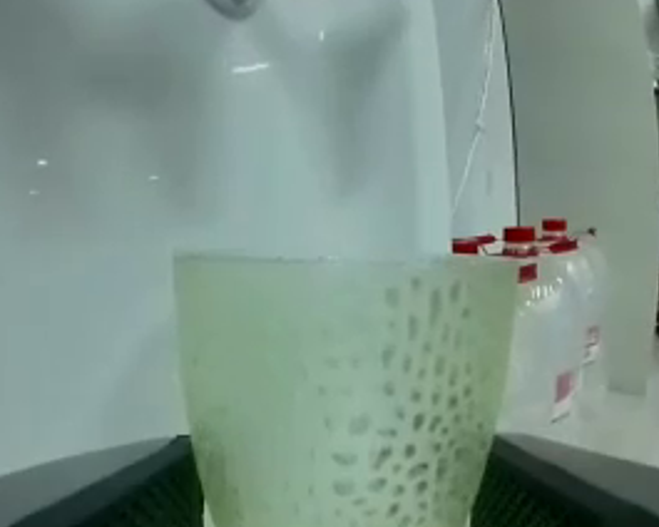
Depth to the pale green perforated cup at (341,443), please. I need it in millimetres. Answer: 58 mm
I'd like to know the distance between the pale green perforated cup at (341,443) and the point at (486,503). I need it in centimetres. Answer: 4.9 cm
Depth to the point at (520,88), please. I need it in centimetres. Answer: 101.2 cm
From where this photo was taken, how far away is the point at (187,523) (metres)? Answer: 0.076 m
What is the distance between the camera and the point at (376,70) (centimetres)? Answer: 14.3 cm
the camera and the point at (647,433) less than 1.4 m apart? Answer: Yep
